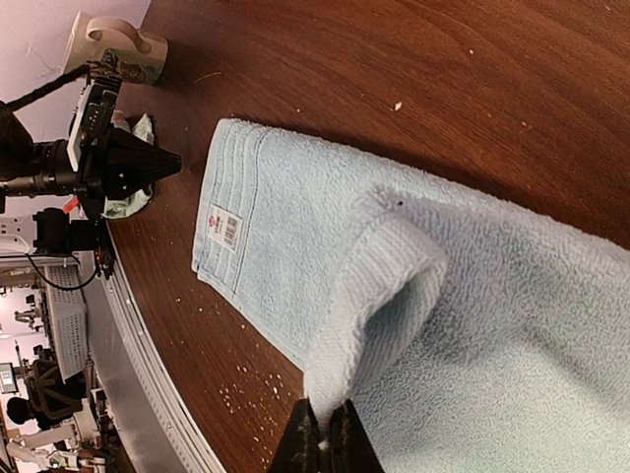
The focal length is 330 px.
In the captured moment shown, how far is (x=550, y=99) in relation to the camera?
0.13m

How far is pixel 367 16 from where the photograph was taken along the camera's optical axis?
0.19 metres

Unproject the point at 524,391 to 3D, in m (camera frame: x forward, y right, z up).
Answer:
(0.114, 0.088, -0.067)

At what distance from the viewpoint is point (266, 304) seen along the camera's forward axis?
0.25 m

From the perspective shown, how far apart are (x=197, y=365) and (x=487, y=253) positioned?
32.8 centimetres

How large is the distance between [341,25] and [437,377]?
225 mm

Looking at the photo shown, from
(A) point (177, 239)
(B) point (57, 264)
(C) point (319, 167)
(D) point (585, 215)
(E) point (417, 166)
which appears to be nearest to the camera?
(D) point (585, 215)

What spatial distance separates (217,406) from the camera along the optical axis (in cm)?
31.8

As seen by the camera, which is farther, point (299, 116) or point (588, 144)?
point (299, 116)

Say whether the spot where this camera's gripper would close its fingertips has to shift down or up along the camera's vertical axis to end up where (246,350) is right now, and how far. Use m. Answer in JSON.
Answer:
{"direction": "down", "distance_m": 0.047}

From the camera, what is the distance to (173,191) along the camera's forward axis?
1.168 feet

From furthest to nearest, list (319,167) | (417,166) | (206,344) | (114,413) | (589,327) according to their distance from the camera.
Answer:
(114,413) > (206,344) > (319,167) > (417,166) > (589,327)

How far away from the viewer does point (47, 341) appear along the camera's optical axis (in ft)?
7.93

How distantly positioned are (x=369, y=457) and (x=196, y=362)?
329 millimetres

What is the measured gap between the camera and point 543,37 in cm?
12.3

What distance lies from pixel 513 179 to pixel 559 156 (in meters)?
0.03

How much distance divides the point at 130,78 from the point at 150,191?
0.17 metres

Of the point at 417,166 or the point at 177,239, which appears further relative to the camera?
the point at 177,239

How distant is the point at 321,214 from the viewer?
8.44 inches

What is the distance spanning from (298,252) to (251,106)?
13.2 cm

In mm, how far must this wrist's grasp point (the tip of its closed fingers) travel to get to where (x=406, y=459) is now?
86

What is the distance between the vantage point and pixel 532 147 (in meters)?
0.14

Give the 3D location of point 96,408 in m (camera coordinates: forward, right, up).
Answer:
(0.731, -0.649, -0.506)

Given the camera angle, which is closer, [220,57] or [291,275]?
[291,275]

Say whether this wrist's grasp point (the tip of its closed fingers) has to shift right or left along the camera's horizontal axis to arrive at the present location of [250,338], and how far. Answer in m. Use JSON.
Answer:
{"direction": "left", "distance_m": 0.061}

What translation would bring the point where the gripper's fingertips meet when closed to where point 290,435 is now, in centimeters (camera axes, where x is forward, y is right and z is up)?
(-2.2, -0.9, 0.6)

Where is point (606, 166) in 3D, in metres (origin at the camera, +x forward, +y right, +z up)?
(0.111, 0.131, 0.031)
